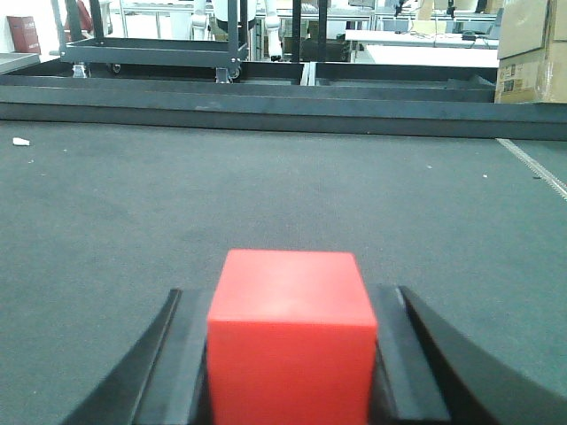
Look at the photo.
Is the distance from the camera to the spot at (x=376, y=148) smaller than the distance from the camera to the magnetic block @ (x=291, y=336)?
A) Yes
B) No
B
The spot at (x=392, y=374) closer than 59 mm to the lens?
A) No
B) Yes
A
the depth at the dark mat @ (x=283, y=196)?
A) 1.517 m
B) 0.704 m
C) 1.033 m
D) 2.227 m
B
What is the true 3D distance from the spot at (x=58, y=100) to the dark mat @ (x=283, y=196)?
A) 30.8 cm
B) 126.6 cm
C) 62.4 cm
C
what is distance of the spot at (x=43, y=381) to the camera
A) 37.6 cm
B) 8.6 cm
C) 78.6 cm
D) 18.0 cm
A
